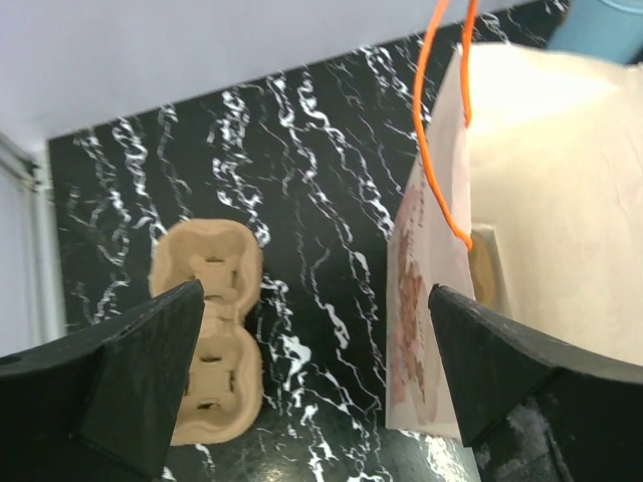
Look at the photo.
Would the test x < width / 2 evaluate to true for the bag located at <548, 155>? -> no
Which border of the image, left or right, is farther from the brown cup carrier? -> right
